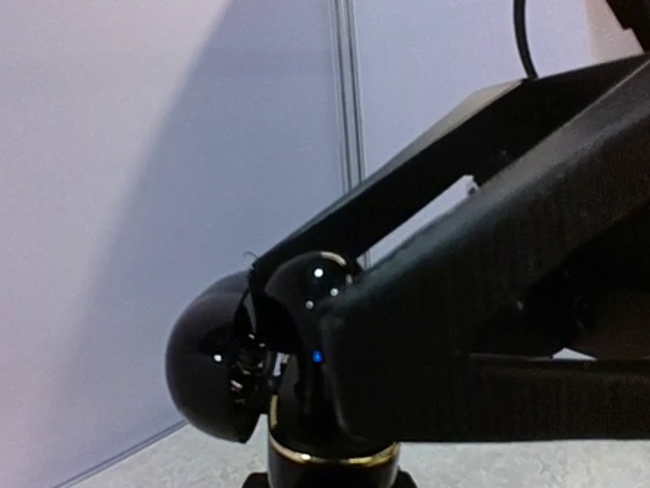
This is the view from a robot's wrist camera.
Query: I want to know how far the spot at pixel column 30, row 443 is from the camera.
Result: 51.9cm
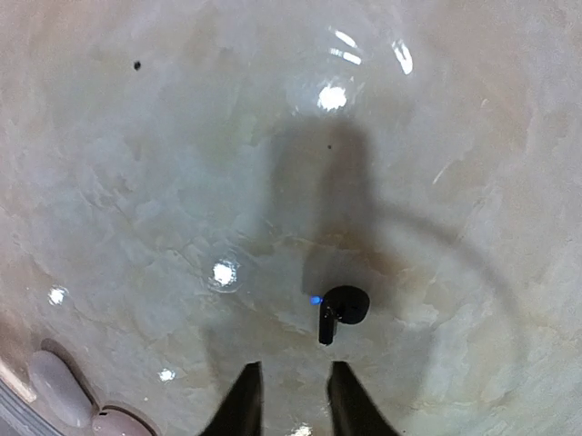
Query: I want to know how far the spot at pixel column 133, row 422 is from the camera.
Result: 15.9cm
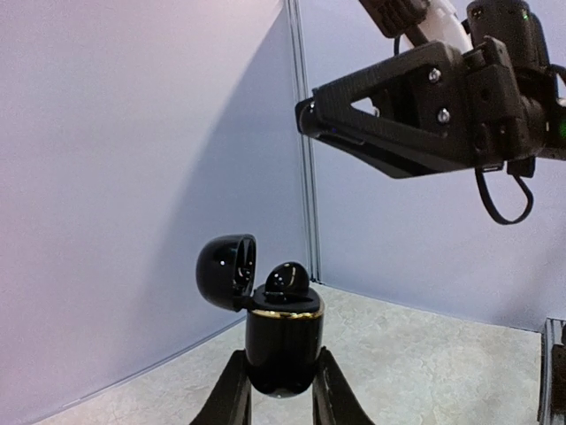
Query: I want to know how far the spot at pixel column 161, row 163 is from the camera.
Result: 58.5cm
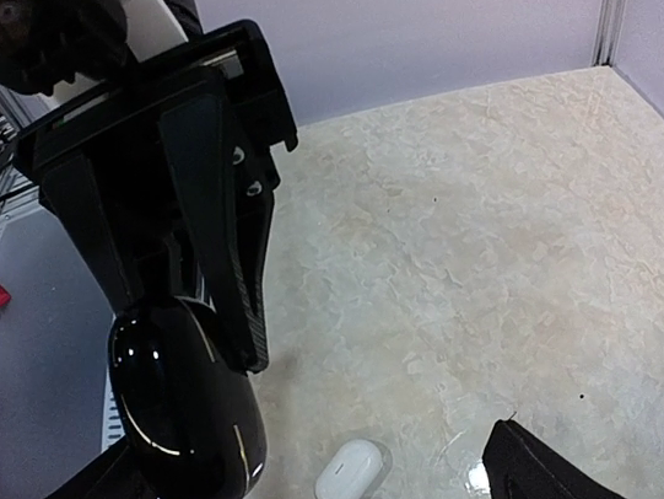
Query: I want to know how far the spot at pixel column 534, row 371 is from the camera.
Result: 34.6cm
